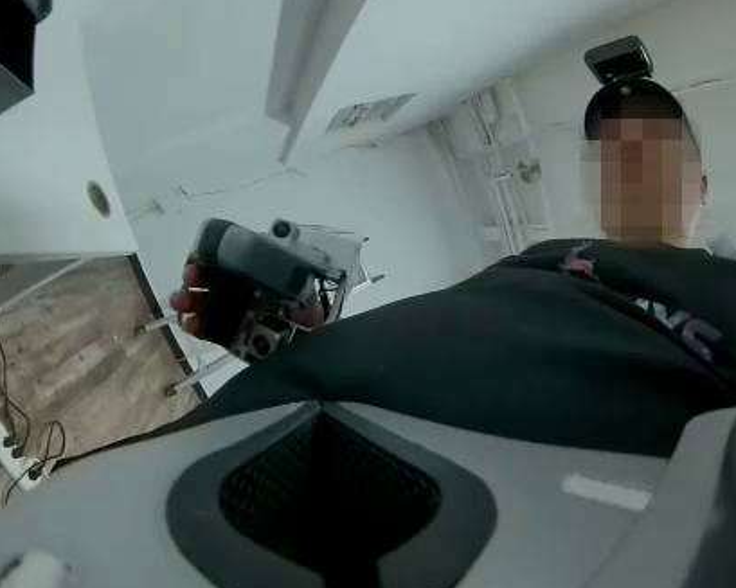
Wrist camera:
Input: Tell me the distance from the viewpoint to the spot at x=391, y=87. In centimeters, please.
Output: around 120.7 centimeters
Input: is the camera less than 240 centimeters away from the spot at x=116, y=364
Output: yes
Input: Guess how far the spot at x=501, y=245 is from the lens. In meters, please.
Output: around 2.703 meters
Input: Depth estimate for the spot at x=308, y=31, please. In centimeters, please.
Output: around 71.3 centimeters
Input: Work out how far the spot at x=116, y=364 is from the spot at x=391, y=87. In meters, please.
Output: around 2.220 meters
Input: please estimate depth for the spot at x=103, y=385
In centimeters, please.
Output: around 100.4 centimeters
